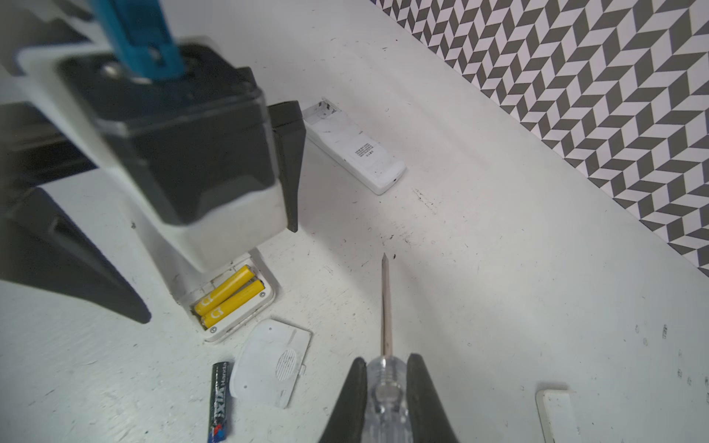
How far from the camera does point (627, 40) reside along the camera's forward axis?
324mm

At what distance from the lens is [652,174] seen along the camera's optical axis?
14.14 inches

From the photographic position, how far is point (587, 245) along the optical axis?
32.1 centimetres

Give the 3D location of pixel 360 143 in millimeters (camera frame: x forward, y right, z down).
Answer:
(296, -23, -101)

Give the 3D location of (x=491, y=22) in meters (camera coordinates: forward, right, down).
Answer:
(0.422, 0.189, -0.339)

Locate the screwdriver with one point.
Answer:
(385, 306)

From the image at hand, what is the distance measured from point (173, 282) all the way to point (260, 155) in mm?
170

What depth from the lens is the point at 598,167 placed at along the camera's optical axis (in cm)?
40.0

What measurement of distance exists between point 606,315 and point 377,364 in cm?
30.9

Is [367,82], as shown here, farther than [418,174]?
Yes

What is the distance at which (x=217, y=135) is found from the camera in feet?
0.192

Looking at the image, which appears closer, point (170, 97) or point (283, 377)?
point (170, 97)

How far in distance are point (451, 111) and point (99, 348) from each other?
18.62 inches

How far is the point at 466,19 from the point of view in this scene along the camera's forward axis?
447mm

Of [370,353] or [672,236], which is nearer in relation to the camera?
[370,353]

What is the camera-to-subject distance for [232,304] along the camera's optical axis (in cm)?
18.0

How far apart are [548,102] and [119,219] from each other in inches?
22.43

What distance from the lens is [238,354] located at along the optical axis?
0.174m
